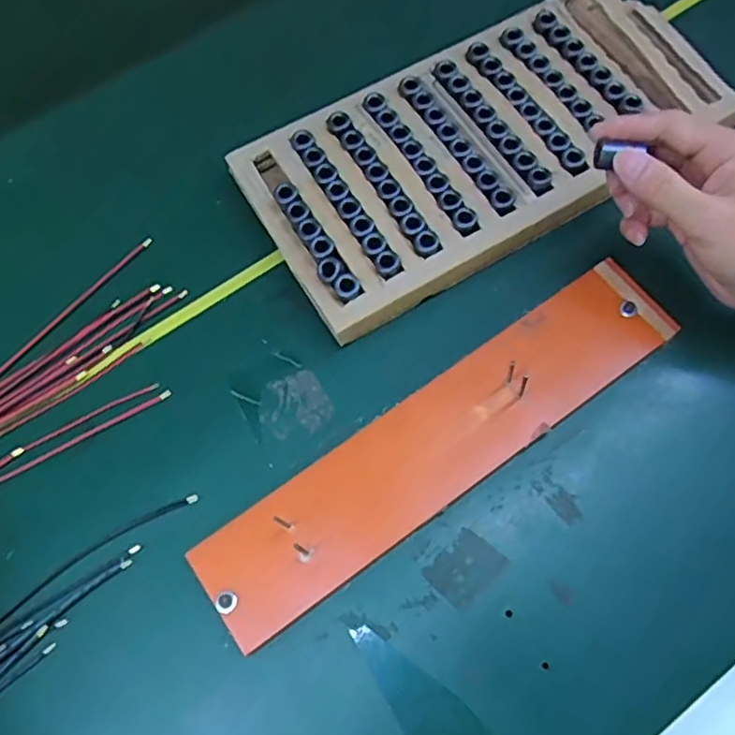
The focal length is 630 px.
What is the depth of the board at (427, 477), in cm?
40.2
